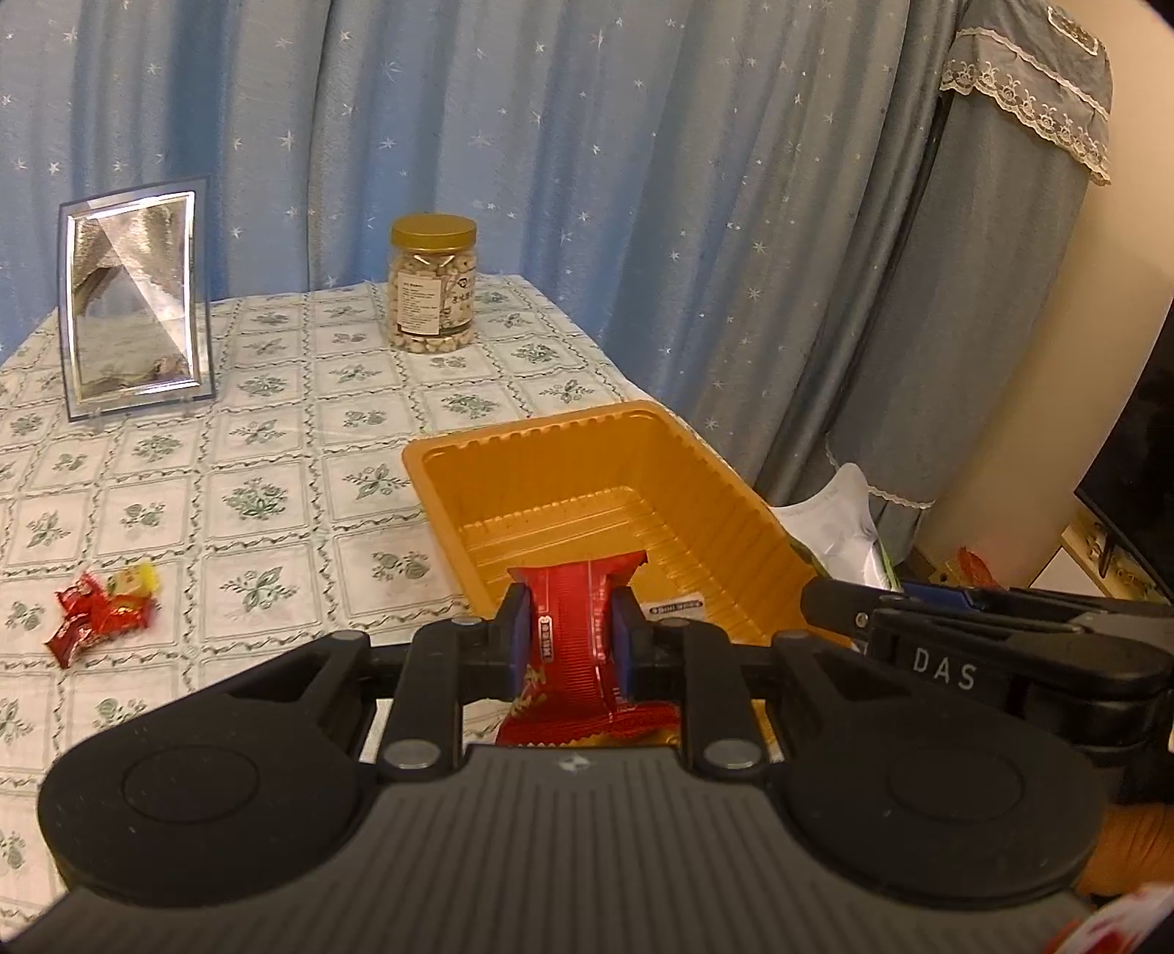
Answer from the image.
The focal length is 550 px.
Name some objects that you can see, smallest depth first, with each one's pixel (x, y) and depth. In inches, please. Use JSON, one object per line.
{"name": "orange plastic basket", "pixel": [594, 483], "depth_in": 17.3}
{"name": "plastic jar", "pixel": [433, 263], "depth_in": 20.9}
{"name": "blue curtain", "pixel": [716, 192], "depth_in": 33.8}

